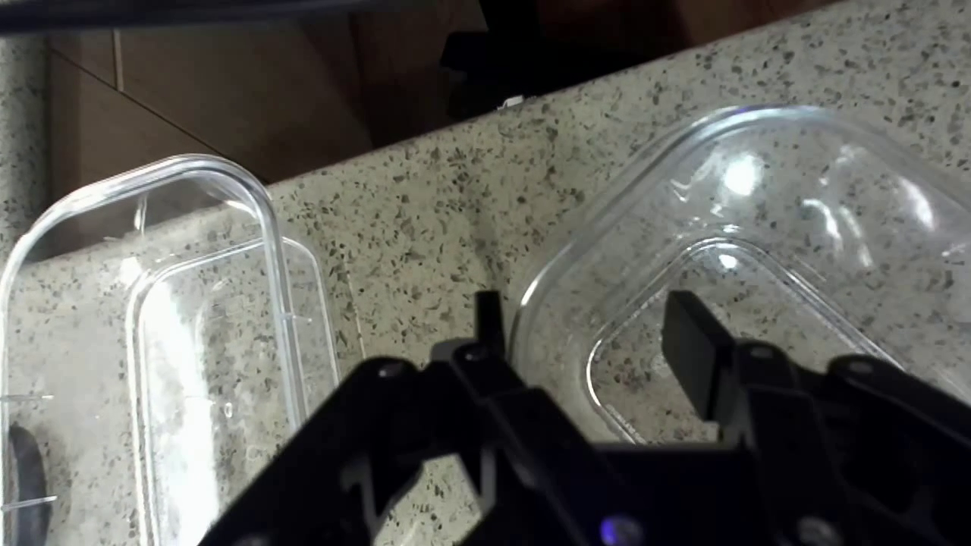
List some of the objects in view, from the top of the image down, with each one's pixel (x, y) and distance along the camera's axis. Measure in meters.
- clear plastic container: [812, 233], 0.226 m
- clear plastic container: [163, 337], 0.277 m
- dark elongated object: [32, 522], 0.259 m

